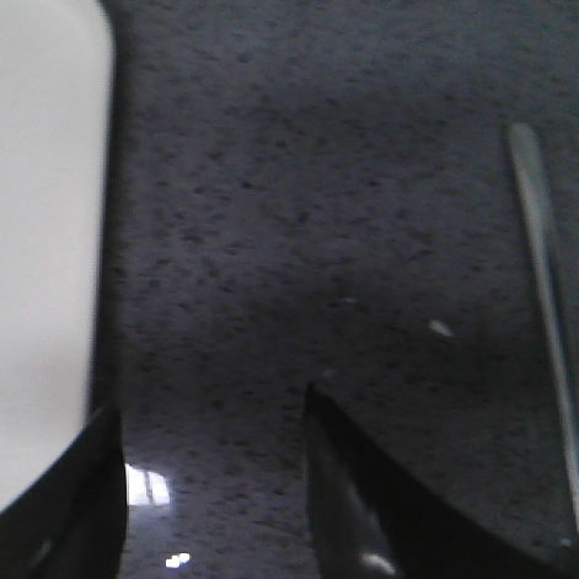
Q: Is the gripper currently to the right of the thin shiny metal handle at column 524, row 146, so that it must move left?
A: Nope.
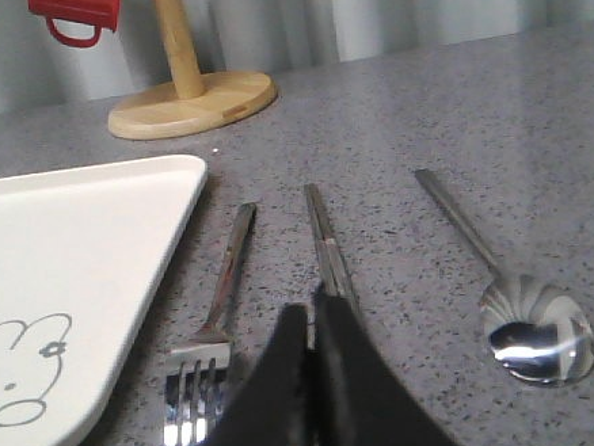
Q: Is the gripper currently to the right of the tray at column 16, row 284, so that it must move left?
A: Yep.
